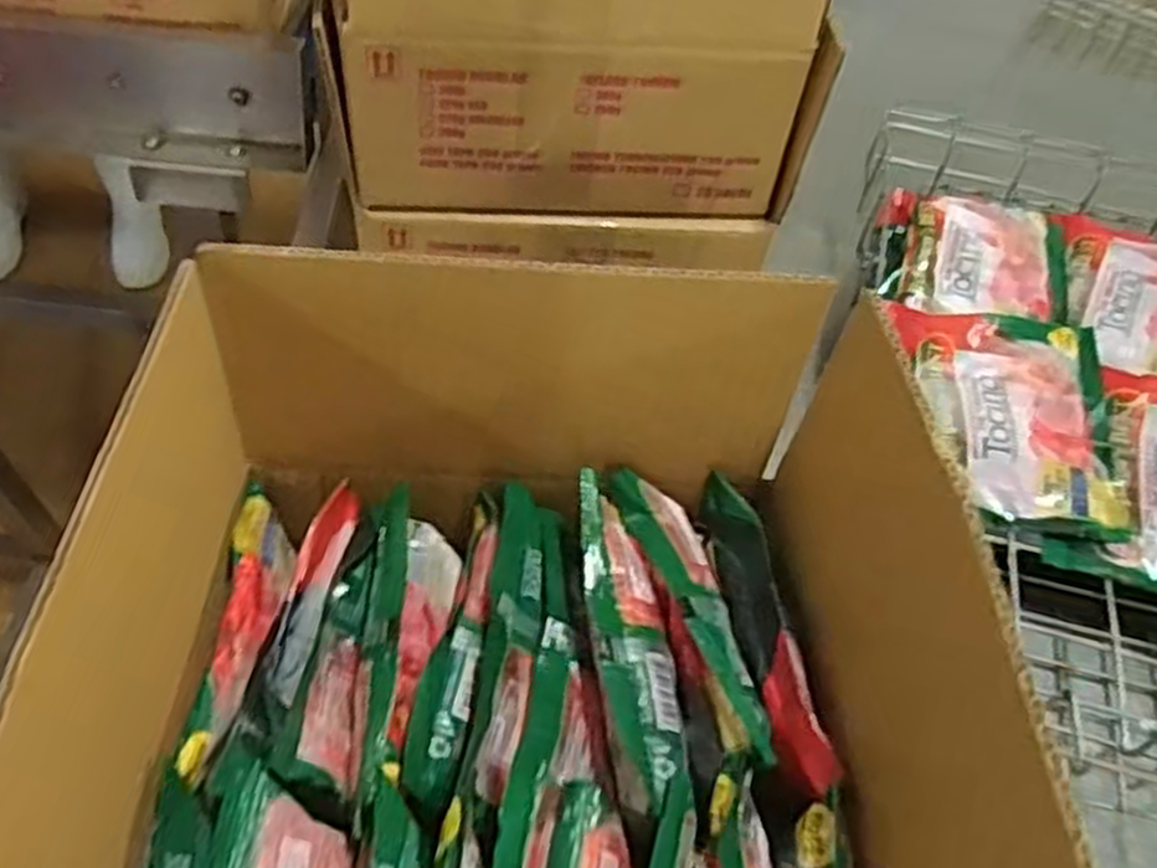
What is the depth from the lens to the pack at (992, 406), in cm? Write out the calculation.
Edges: (885, 307), (1128, 532)
Real span parallel to the image plane: about 19.6 cm
Span in the image = sqrt((1128 - 885)^2 + (532 - 307)^2) = 331 px
Focal length: about 980 px
Depth = focal length * real span / span in the image = 980 * 19.6 / 331 = 58.0 cm
